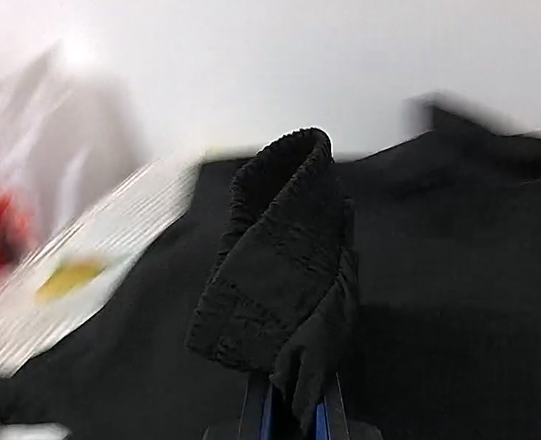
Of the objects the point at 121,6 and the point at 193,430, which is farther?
the point at 121,6

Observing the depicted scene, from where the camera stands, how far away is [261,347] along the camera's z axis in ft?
0.358

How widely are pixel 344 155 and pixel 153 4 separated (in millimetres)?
273

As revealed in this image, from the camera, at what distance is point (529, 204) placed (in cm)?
34.1

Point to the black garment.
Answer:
(284, 255)

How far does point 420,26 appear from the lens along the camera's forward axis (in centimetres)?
34.5

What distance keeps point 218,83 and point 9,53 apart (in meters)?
0.407

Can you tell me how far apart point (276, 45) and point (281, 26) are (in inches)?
0.79

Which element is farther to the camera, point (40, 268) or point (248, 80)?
point (248, 80)

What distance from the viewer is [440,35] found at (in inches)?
13.35

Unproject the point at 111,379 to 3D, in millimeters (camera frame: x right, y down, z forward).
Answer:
(-96, 93, 249)

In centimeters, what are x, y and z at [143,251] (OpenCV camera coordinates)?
(-9.9, 2.3, 34.8)

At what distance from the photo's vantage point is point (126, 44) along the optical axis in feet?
1.663

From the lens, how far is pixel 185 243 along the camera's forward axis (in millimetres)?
347

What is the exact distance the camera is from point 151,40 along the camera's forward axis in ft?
1.598

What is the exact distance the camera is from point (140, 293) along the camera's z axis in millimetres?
308

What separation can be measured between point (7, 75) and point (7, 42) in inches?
7.70

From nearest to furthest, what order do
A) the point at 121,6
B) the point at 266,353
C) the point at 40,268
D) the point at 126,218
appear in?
1. the point at 266,353
2. the point at 40,268
3. the point at 126,218
4. the point at 121,6
